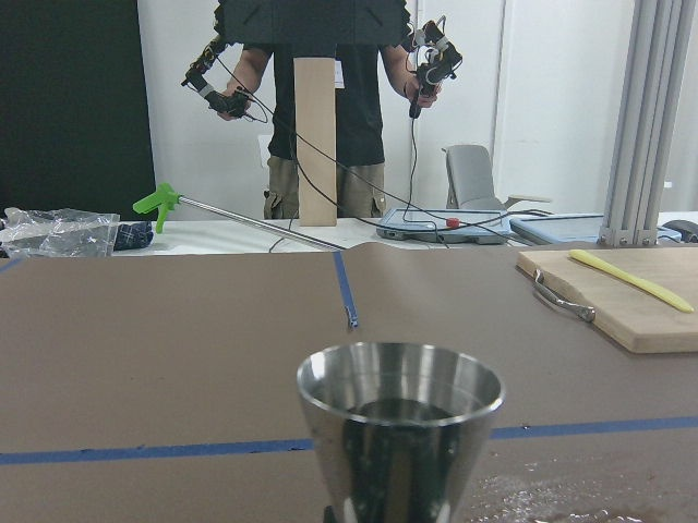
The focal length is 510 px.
> Please tell me whether the surface at 278,167 or the surface at 344,433 is farther from the camera. Answer in a sentence.
The farther one is the surface at 278,167.
> Which is closest to the camera between the surface at 585,279 and the surface at 627,112? Answer in a sentence.
The surface at 585,279 is nearer.
> how far away is the surface at 191,248 from the camera in this shot
Answer in a sentence.
It's 1.070 metres away.
> camera to the surface at 576,76 distance pls
Tell me briefly.
Roughly 2.518 metres from the viewpoint.
> The surface at 322,108 — depth? Answer in a sentence.
Its depth is about 1.196 metres.
> Judging from the image, how far is the surface at 278,167 from the surface at 627,112? Answer in a sentence.
I get 1.208 metres.
